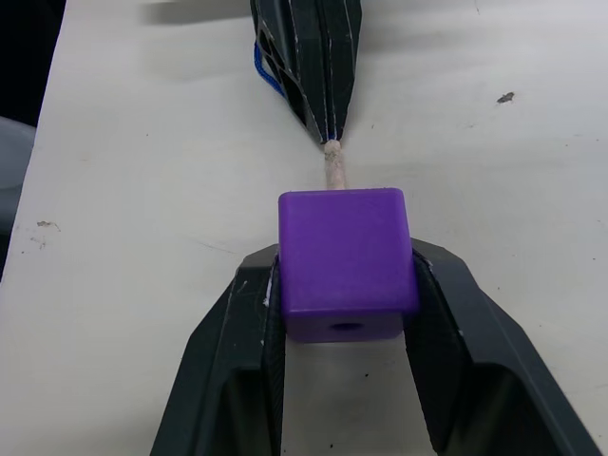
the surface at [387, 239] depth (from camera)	7.8cm
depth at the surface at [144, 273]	10.3cm
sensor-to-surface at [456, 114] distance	12.4cm
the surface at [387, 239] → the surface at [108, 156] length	9.5cm
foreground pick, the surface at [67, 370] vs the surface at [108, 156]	The surface at [67, 370]
